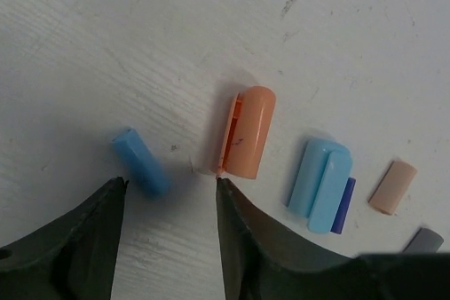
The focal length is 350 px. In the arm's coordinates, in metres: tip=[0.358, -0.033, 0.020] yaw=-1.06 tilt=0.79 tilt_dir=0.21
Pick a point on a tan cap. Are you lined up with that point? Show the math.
Tan cap: pixel (392, 186)
Going straight down, the gripper lands at: (168, 180)
Offset right in the picture ≈ 0.128 m
Offset up in the picture ≈ -0.012 m
Picture right, in the arm's axes = (cos(yaw), sin(yaw)) = (cos(-1.06), sin(-1.06)) = (0.489, -0.872)
Picture up, in the arm's axes = (-sin(yaw), cos(yaw)) = (0.872, 0.489)
Move = offset right × picture right + offset up × picture up = 0.128 × (0.489, -0.872) + (-0.012) × (0.872, 0.489) = (0.052, -0.117) m
Goal = tip + move = (0.358, -0.033) + (0.052, -0.117) = (0.410, -0.150) m
Distance to move = √(0.052² + (-0.117)²) = 0.128 m
Lined up (within 0.02 m)? 0.128 ≥ 0.02, so no
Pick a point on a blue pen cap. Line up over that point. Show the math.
Blue pen cap: pixel (139, 163)
Going straight down, the gripper lands at: (168, 180)
Offset right in the picture ≈ -0.013 m
Offset up in the picture ≈ 0.009 m
Picture right, in the arm's axes = (cos(yaw), sin(yaw)) = (cos(-1.06), sin(-1.06)) = (0.489, -0.872)
Picture up, in the arm's axes = (-sin(yaw), cos(yaw)) = (0.872, 0.489)
Move = offset right × picture right + offset up × picture up = -0.013 × (0.489, -0.872) + 0.009 × (0.872, 0.489) = (0.001, 0.016) m
Goal = tip + move = (0.358, -0.033) + (0.001, 0.016) = (0.359, -0.017) m
Distance to move = √(0.001² + 0.016²) = 0.016 m
Lined up before the move (within 0.02 m)? 0.016 < 0.02, so yes
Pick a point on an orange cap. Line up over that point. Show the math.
Orange cap: pixel (248, 132)
Going straight down, the gripper lands at: (168, 180)
Offset right in the picture ≈ 0.031 m
Offset up in the picture ≈ 0.023 m
Picture right, in the arm's axes = (cos(yaw), sin(yaw)) = (cos(-1.06), sin(-1.06)) = (0.489, -0.872)
Picture up, in the arm's axes = (-sin(yaw), cos(yaw)) = (0.872, 0.489)
Move = offset right × picture right + offset up × picture up = 0.031 × (0.489, -0.872) + 0.023 × (0.872, 0.489) = (0.035, -0.016) m
Goal = tip + move = (0.358, -0.033) + (0.035, -0.016) = (0.393, -0.049) m
Distance to move = √(0.035² + (-0.016)²) = 0.038 m
Lined up before the move (within 0.02 m)? 0.038 ≥ 0.02, so no
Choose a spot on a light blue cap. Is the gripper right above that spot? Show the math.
Light blue cap: pixel (320, 183)
Going straight down, the gripper lands at: (168, 180)
Offset right in the picture ≈ 0.072 m
Offset up in the picture ≈ -0.004 m
Picture right, in the arm's axes = (cos(yaw), sin(yaw)) = (cos(-1.06), sin(-1.06)) = (0.489, -0.872)
Picture up, in the arm's axes = (-sin(yaw), cos(yaw)) = (0.872, 0.489)
Move = offset right × picture right + offset up × picture up = 0.072 × (0.489, -0.872) + (-0.004) × (0.872, 0.489) = (0.032, -0.065) m
Goal = tip + move = (0.358, -0.033) + (0.032, -0.065) = (0.390, -0.098) m
Distance to move = √(0.032² + (-0.065)²) = 0.072 m
Lined up (within 0.02 m)? 0.072 ≥ 0.02, so no
